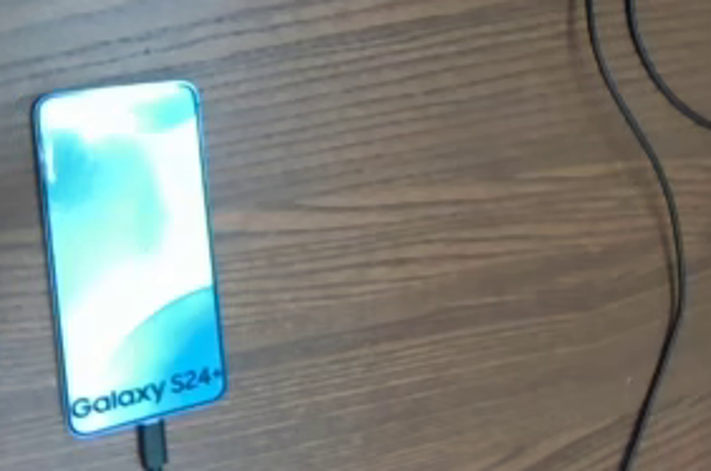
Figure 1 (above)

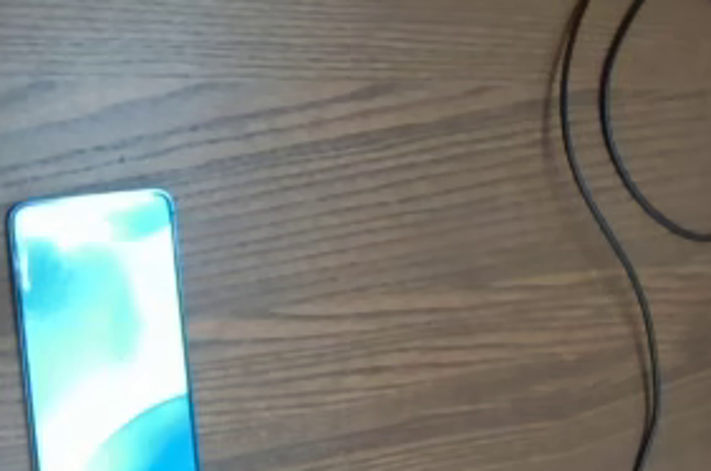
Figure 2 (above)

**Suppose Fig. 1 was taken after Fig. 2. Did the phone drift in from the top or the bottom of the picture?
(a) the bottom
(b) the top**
a

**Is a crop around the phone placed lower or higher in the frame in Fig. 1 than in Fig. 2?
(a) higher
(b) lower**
a

